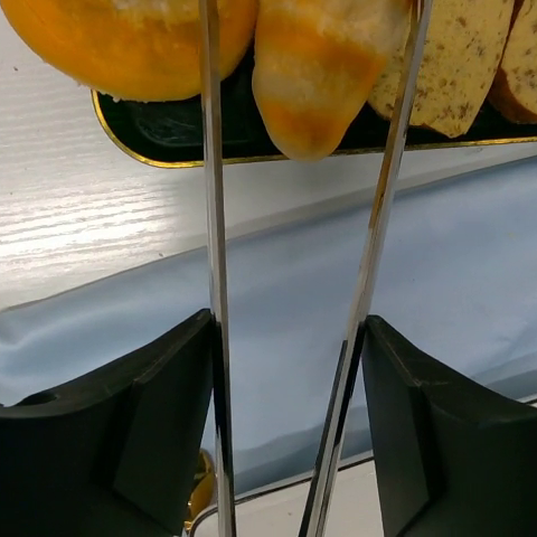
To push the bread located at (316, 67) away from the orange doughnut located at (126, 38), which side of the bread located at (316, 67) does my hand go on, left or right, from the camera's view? left
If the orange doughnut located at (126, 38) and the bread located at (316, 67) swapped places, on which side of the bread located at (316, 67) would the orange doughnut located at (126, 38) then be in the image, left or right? right
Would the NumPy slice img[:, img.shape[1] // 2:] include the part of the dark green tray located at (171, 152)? no
